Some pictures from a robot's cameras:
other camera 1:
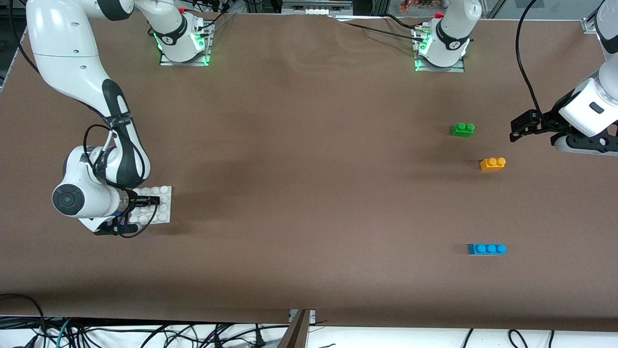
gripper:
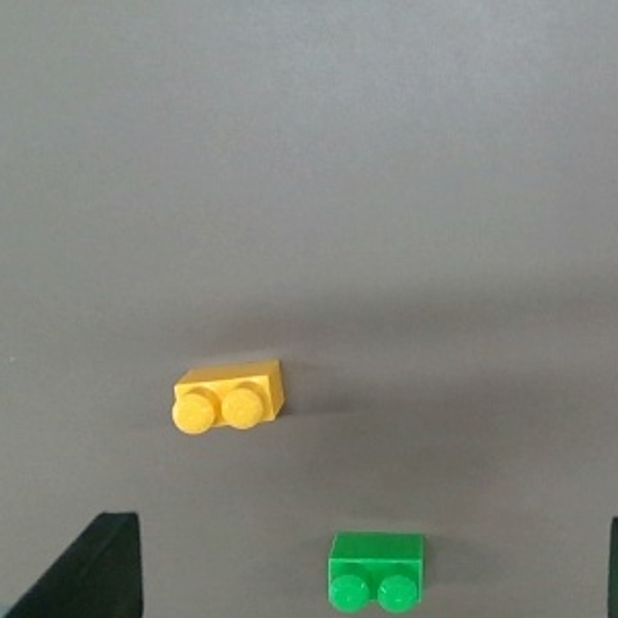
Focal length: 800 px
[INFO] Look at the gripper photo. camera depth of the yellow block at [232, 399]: 500 millimetres.
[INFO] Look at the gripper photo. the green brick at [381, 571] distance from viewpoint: 528 millimetres.
